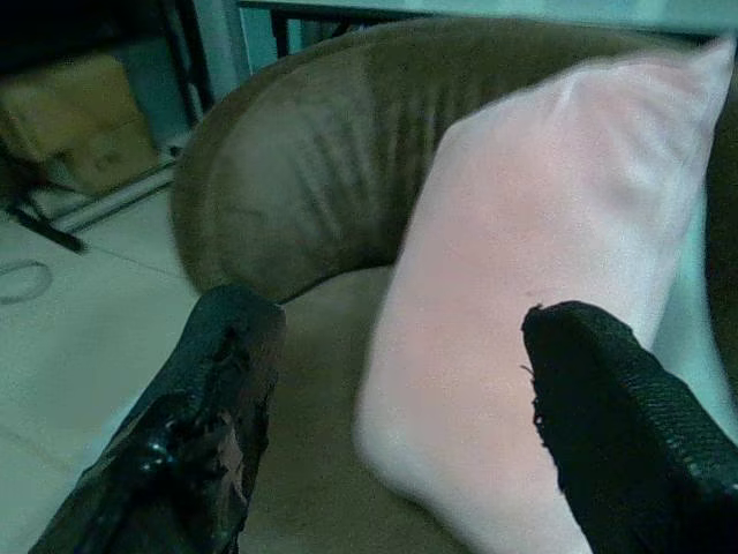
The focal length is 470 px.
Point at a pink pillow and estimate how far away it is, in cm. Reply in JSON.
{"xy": [562, 189], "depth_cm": 31.9}
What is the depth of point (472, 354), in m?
0.347
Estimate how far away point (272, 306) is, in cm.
9.5
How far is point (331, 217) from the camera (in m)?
0.724
